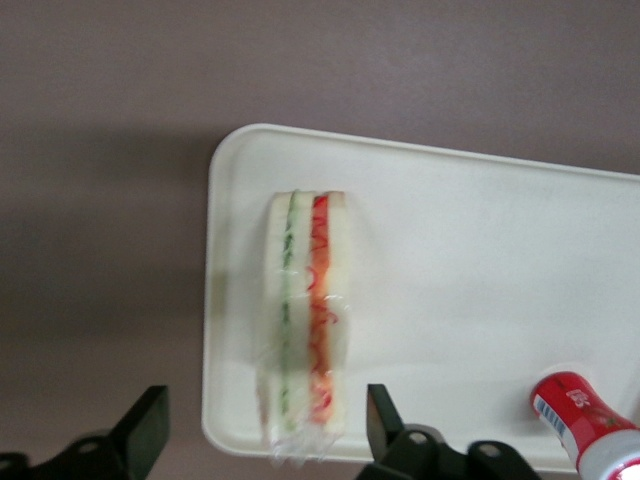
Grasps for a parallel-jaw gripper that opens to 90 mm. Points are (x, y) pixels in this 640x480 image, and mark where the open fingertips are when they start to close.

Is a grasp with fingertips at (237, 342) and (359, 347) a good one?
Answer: Yes

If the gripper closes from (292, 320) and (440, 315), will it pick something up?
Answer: No

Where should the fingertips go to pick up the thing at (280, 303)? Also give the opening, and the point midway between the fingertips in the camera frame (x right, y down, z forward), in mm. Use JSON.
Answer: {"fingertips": [[241, 309], [361, 314]], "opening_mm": 68, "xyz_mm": [-12, 38, 219]}

